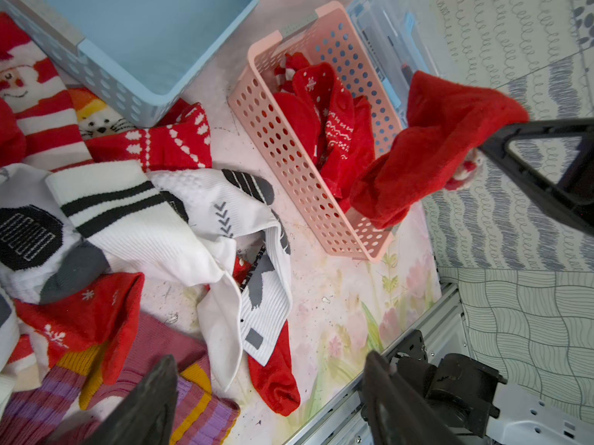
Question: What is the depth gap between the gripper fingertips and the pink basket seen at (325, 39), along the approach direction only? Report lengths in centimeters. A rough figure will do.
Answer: 42 cm

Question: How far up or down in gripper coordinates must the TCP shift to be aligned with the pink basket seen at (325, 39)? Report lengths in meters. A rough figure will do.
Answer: 0.15 m up

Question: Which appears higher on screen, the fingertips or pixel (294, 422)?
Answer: the fingertips

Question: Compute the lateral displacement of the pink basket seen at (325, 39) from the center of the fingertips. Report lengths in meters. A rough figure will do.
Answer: 0.09 m to the right

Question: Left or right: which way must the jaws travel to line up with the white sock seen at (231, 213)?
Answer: left

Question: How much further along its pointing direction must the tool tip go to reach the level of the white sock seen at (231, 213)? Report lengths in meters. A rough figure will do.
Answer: 0.19 m

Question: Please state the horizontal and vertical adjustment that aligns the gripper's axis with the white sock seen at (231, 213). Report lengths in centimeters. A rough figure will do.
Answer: 4 cm to the left; 3 cm down

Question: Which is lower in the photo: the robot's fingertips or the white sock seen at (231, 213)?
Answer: the robot's fingertips

